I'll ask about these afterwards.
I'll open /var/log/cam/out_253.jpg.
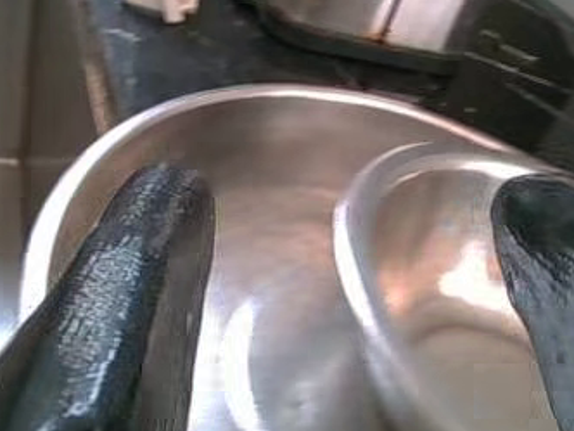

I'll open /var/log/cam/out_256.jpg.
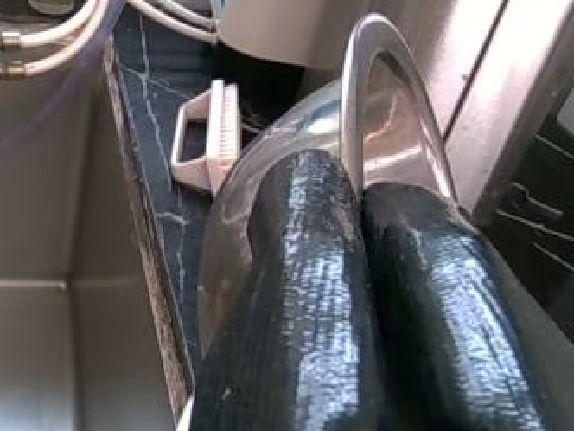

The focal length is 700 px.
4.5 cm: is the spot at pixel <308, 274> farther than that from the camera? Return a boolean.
True
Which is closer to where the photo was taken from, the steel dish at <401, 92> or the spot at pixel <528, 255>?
The steel dish at <401, 92>.
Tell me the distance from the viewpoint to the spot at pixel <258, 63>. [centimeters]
44.1 cm.
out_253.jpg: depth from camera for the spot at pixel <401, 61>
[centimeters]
33.7 cm.
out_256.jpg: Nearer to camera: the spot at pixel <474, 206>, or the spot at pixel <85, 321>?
The spot at pixel <474, 206>.
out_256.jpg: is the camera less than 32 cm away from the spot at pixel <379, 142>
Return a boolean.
True
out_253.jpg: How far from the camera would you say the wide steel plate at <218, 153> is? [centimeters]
20.7 cm.
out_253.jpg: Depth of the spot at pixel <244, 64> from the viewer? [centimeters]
29.7 cm.
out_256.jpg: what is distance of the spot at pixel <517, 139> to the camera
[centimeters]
35.1 cm.
